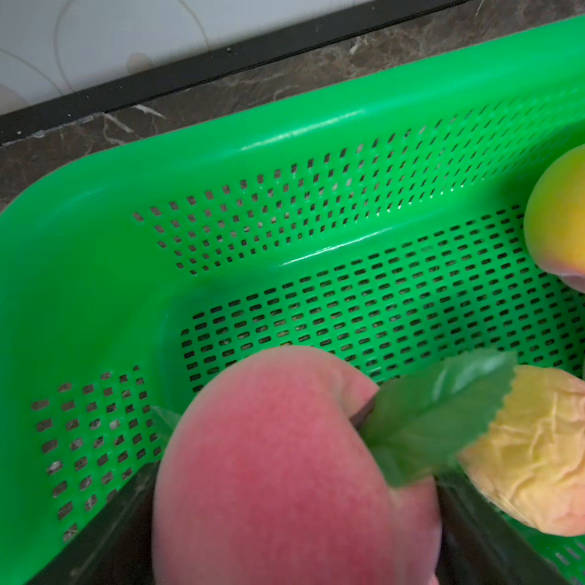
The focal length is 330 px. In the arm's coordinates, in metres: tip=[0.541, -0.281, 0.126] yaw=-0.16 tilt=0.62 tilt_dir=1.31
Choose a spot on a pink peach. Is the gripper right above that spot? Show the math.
Pink peach: pixel (275, 466)
Where the gripper would land: (295, 477)
Gap right in the picture ~ -0.006 m
Gap up in the picture ~ 0.014 m
Picture right, in the arm's axes = (cos(yaw), sin(yaw)) = (cos(-0.16), sin(-0.16)) = (0.987, -0.159)
Picture up, in the arm's axes = (-sin(yaw), cos(yaw)) = (0.159, 0.987)
Move = gap right * picture right + gap up * picture up = -0.006 * (0.987, -0.159) + 0.014 * (0.159, 0.987) = (-0.004, 0.015) m
Goal = tip + move = (0.541, -0.281) + (-0.004, 0.015) = (0.537, -0.266) m
Distance to move = sqrt((-0.004)**2 + 0.015**2) = 0.016 m
Lined up (within 0.02 m)? 0.016 < 0.02, so yes
